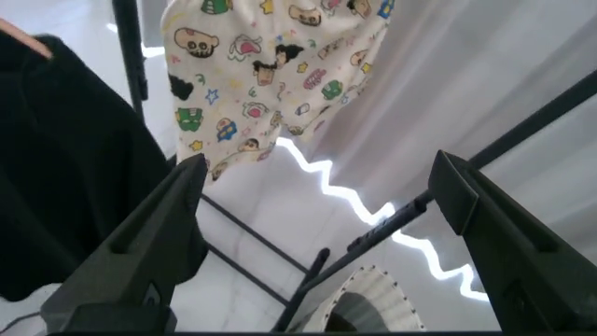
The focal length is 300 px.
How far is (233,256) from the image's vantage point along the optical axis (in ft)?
3.610

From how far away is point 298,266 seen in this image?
1.136m

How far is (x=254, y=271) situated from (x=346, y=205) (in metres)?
0.470

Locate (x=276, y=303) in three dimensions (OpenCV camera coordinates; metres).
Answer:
(-0.067, 0.475, 1.055)

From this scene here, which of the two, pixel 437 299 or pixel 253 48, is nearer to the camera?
pixel 253 48

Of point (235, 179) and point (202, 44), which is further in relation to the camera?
point (235, 179)

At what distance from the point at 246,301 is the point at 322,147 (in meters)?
0.661

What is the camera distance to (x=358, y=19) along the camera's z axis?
47.8cm

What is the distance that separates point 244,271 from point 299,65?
31.93 inches

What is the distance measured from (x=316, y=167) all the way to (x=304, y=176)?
0.069 metres

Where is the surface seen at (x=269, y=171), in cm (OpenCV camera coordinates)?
(-11.2, 0.9, 127.9)

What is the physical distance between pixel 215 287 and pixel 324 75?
0.821 meters

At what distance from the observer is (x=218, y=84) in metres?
0.458

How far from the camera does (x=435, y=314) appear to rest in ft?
3.862

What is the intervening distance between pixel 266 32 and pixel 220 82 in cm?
10.3

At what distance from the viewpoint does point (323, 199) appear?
1280mm

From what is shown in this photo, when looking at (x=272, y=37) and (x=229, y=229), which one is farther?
(x=229, y=229)

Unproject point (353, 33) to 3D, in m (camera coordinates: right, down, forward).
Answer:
(0.095, -0.225, 0.493)

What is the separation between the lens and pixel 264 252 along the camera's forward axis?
44.67 inches

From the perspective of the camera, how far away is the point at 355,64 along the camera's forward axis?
0.582 m

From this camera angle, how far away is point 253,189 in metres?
1.231
